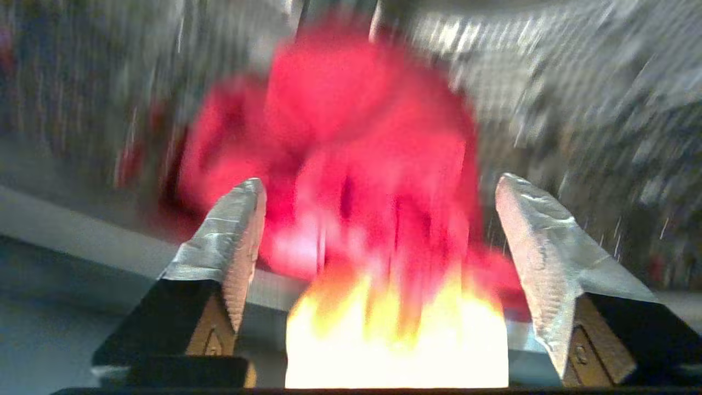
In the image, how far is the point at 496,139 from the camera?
36.5 cm

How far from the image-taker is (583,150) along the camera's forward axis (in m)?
0.31

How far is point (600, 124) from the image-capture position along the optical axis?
31.6cm
